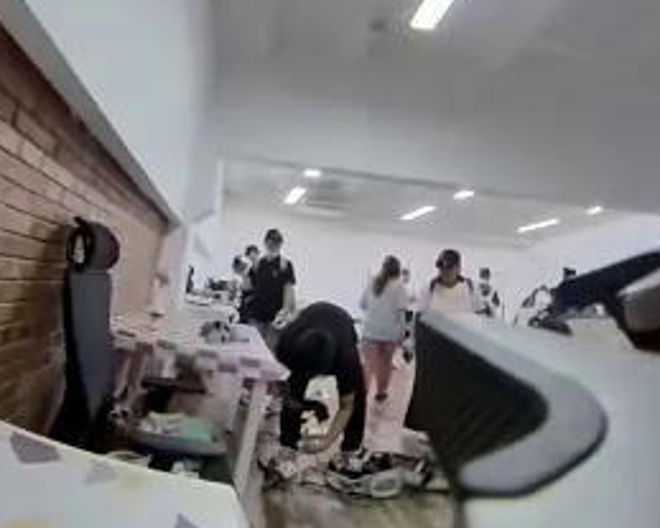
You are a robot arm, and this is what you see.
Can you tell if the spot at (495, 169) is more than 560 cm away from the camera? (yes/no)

no

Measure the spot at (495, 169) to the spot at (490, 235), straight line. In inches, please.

approx 84.0 in

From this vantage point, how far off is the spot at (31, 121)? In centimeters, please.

The depth is 66.9 cm.

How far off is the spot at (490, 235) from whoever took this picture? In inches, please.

209.1 in.

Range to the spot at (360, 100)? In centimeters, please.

Depth: 309.9 cm.

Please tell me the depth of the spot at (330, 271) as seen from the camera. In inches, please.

About 187.6 in from the camera.

